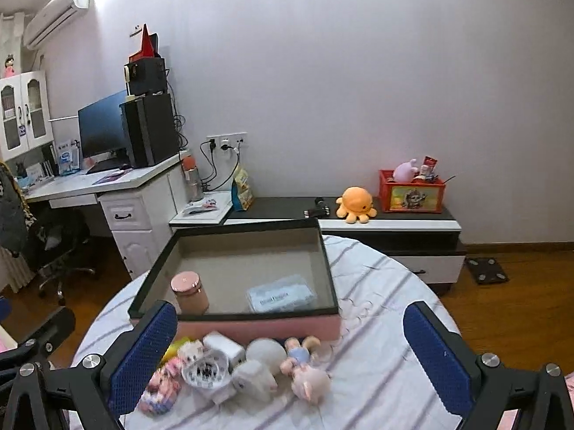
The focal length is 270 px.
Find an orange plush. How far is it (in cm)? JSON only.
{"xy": [355, 200], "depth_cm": 123.2}
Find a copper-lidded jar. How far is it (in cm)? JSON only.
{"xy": [192, 299], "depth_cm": 35.9}
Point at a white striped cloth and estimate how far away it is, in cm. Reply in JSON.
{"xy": [382, 424], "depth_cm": 21.0}
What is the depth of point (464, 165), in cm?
132.6
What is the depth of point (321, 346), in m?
0.319
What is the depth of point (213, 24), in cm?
116.1
